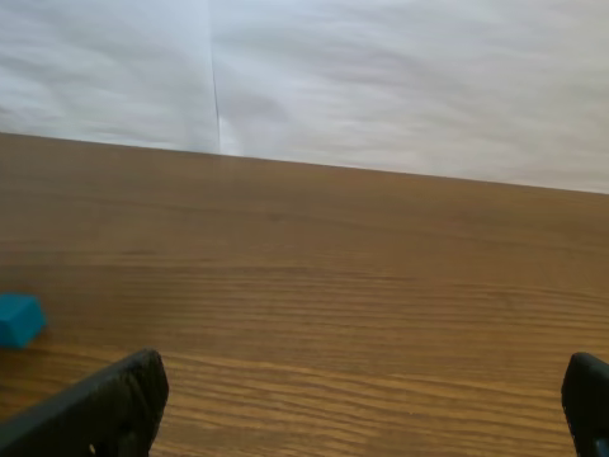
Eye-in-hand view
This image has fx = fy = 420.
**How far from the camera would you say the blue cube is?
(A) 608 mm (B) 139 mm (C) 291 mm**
(C)

